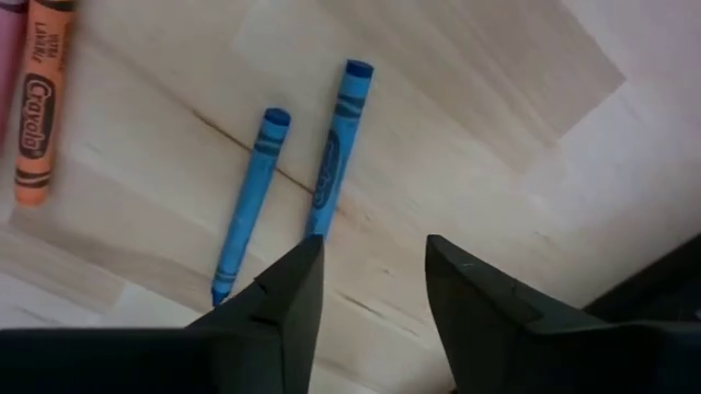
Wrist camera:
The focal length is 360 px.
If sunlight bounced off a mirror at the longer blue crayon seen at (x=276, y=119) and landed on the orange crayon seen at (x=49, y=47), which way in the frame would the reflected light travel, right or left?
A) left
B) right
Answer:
A)
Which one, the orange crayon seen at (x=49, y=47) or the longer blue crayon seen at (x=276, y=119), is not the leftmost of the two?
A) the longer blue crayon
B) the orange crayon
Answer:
A)
